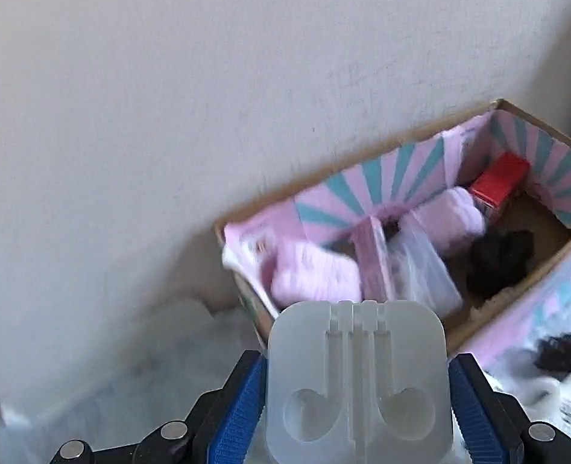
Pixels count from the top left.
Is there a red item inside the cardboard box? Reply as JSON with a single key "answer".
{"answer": "yes"}
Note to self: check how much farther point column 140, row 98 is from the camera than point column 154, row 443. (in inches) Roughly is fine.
6
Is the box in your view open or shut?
open
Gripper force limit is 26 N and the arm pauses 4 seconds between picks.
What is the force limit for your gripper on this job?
Your gripper force limit is 26 N.
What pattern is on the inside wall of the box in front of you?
pink and blue stripes
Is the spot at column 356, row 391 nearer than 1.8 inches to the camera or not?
No
